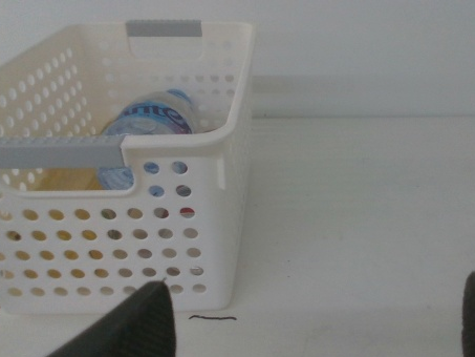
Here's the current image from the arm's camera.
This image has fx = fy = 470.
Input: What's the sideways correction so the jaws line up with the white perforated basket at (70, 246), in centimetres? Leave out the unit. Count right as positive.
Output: -14.4
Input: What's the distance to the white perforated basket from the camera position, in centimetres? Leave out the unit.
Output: 28.7
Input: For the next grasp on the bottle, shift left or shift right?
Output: left
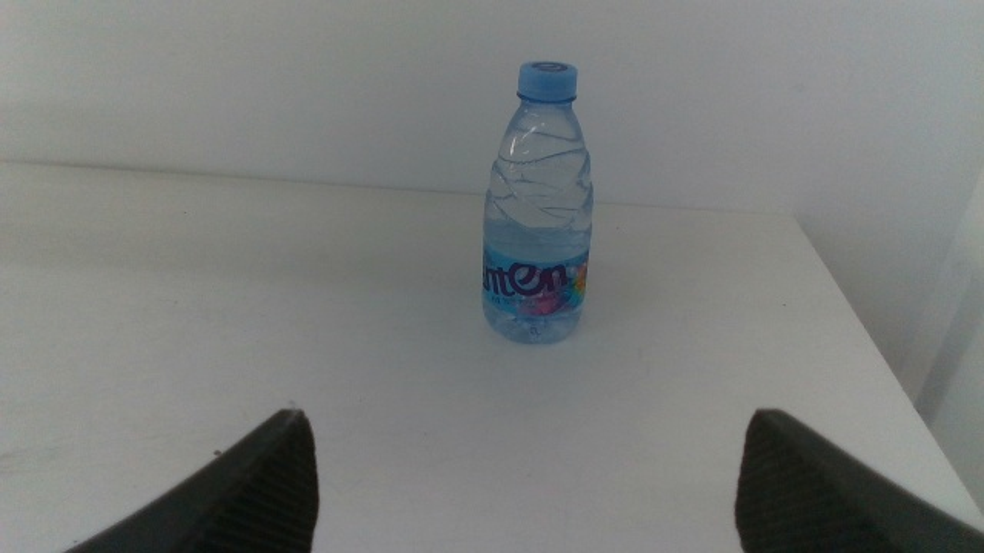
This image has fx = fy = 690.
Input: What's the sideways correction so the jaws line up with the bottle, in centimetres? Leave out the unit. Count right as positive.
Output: 2.2
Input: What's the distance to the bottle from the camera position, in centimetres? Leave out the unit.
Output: 39.0
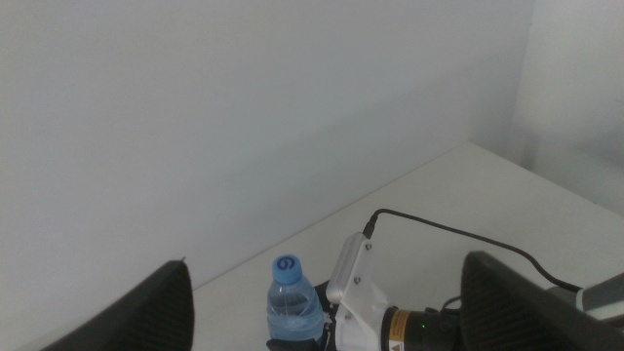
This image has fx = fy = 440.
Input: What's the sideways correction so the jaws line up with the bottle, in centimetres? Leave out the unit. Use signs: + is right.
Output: -2.2
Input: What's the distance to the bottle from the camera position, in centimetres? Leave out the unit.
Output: 47.5
